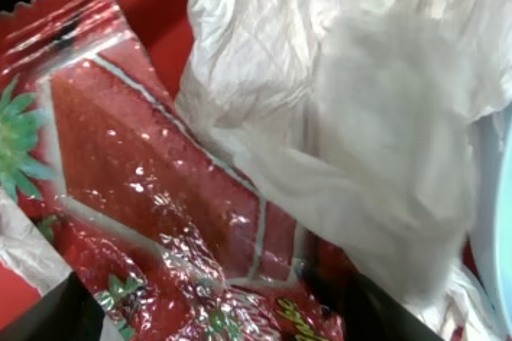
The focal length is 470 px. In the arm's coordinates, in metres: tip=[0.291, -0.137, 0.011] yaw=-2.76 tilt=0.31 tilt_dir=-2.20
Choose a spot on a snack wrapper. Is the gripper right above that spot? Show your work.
Snack wrapper: at (190, 256)
Going straight down, the gripper lands at: (217, 298)
Error right in the image ≈ -0.006 m
Error up in the image ≈ 0.013 m
Image right, in the arm's axes = (cos(yaw), sin(yaw)) = (cos(-2.76), sin(-2.76)) = (-0.928, -0.372)
Image up, in the arm's axes = (-sin(yaw), cos(yaw)) = (0.372, -0.928)
Move = error right * image right + error up * image up = -0.006 * (-0.928, -0.372) + 0.013 * (0.372, -0.928) = (0.010, -0.010) m
Target = tip + move = (0.291, -0.137) + (0.010, -0.010) = (0.301, -0.147) m
Length of the move = sqrt(0.010^2 + (-0.010)^2) = 0.014 m
Lined up (within 0.02 m)? 0.014 < 0.02, so yes
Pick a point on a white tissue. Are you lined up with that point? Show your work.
White tissue: at (376, 20)
Going straight down, the gripper lands at: (217, 298)
Error right in the image ≈ 0.030 m
Error up in the image ≈ 0.055 m
Image right, in the arm's axes = (cos(yaw), sin(yaw)) = (cos(-2.76), sin(-2.76)) = (-0.928, -0.372)
Image up, in the arm's axes = (-sin(yaw), cos(yaw)) = (0.372, -0.928)
Move = error right * image right + error up * image up = 0.030 * (-0.928, -0.372) + 0.055 * (0.372, -0.928) = (-0.007, -0.062) m
Target = tip + move = (0.291, -0.137) + (-0.007, -0.062) = (0.284, -0.199) m
Length of the move = sqrt((-0.007)^2 + (-0.062)^2) = 0.062 m
Lined up (within 0.02 m)? 0.062 >= 0.02, so no
